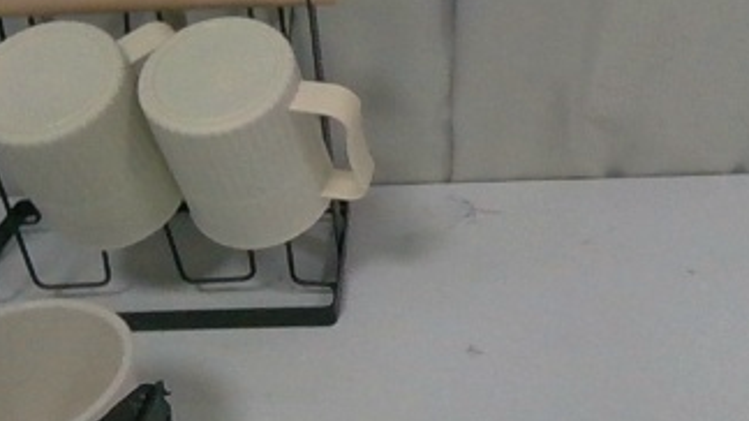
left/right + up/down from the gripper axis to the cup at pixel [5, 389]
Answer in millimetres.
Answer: left 197 mm and down 211 mm
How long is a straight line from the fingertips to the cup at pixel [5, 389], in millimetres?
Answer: 368 mm
